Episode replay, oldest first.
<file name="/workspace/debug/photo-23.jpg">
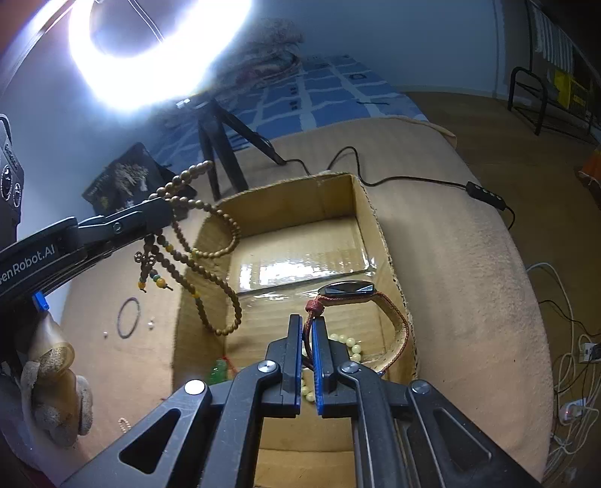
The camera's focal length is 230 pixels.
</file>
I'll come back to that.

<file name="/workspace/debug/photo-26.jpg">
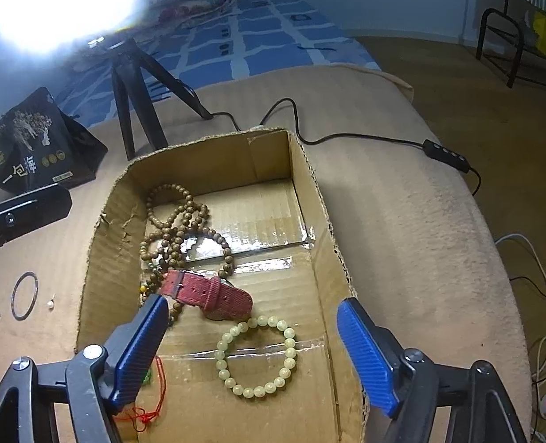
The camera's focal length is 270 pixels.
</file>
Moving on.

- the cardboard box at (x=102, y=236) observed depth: 0.20 metres
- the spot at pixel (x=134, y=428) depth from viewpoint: 0.15 metres
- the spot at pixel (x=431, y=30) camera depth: 1.19 metres
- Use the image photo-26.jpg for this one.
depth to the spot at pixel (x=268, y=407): 0.16 metres
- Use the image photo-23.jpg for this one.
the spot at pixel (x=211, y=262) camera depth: 0.24 metres
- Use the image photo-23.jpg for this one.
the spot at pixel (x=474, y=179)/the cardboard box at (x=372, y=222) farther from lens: The spot at pixel (x=474, y=179)
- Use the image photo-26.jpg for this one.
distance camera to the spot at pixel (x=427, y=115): 0.84 metres
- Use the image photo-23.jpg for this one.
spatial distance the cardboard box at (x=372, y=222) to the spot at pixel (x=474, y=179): 0.23 metres
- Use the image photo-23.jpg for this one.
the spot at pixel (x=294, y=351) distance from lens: 0.09 metres
